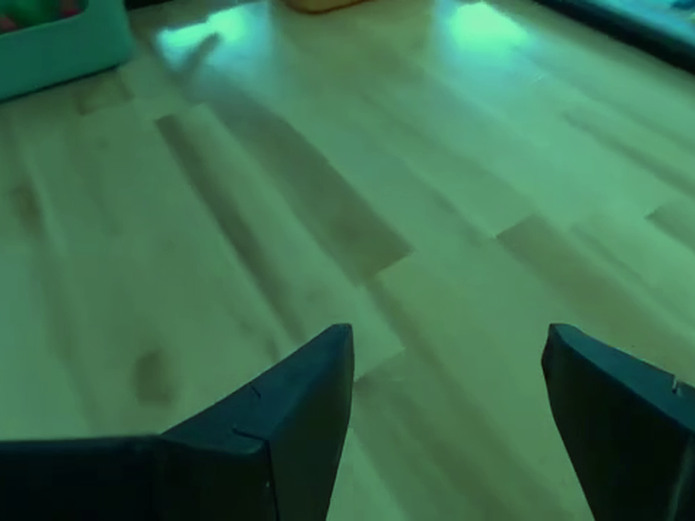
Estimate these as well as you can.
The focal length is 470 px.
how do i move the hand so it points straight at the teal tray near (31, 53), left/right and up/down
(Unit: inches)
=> 12.0 left, 3.1 up
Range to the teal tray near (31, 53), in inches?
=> 14.3
